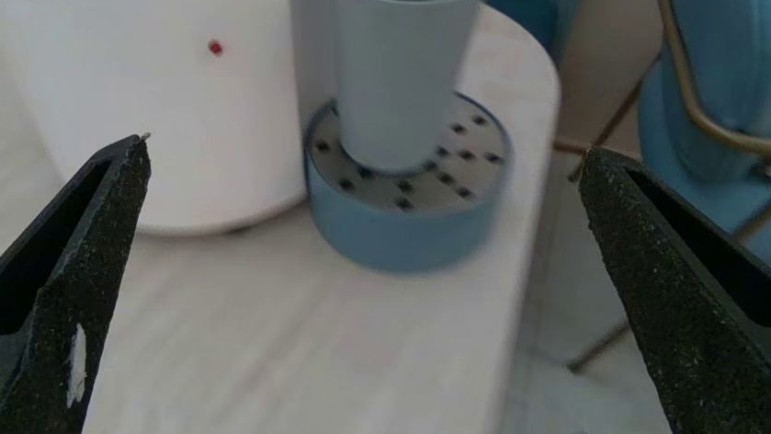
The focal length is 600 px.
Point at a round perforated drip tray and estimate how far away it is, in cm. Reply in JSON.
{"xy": [406, 195], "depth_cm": 33.1}
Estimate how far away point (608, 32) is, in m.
1.096
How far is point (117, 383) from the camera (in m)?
0.307
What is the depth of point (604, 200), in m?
0.117
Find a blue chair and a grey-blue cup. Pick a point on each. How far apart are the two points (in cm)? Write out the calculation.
Blue chair: at (723, 43), depth ≈ 63.7 cm
Grey-blue cup: at (403, 45), depth ≈ 27.9 cm
Offset across the image ≈ 40.8 cm
Depth offset = 63.7 − 27.9 = 35.8 cm
Straight-line distance = √(offset across the image² + depth offset²) = √(40.8² + 35.8²) = 54.3 cm
